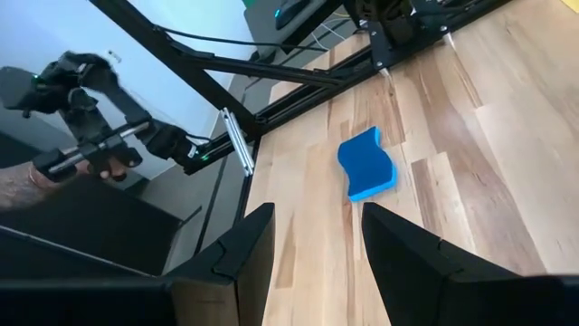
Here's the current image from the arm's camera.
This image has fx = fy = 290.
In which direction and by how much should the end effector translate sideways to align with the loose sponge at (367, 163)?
Close to 0.090m to the right.

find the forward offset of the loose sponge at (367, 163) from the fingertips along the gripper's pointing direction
Roughly 0.290m ahead of the tips.

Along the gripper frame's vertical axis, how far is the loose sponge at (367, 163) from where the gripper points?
Move 0.087m down.

